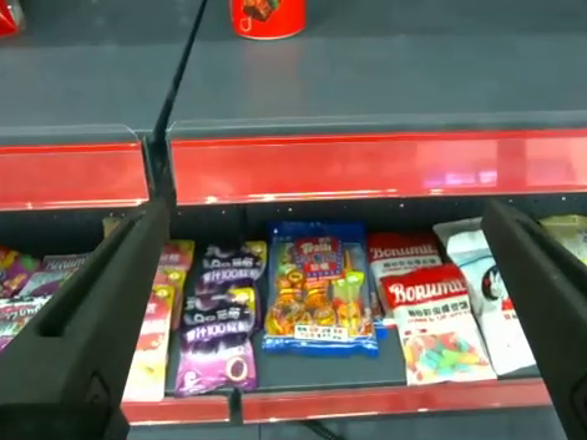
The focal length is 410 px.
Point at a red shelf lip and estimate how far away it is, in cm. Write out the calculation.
Pixel: (398, 162)
Endpoints: (433, 133), (434, 195)
Span in pixels = √((434 − 433)² + (195 − 133)²) = 62 px
Real span ≈ 3.9 cm
Depth = focal length × real span / span in pixels = 410 × 3.9 / 62 = 25.8 cm
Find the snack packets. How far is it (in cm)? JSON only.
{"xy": [317, 293], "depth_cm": 61.1}
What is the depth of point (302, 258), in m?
0.65
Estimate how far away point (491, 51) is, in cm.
31.9
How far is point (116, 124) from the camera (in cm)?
25.1
